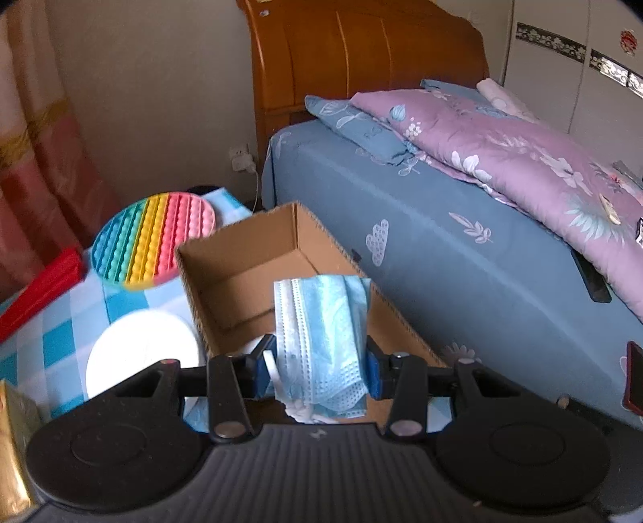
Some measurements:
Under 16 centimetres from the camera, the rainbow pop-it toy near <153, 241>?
Nope
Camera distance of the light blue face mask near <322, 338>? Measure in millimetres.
134 millimetres
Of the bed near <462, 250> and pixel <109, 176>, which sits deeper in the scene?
Pixel <109, 176>
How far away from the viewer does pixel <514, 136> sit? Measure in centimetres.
70.8 centimetres
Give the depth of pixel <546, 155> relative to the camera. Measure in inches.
24.4 inches
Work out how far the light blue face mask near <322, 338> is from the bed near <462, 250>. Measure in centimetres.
51.6 centimetres
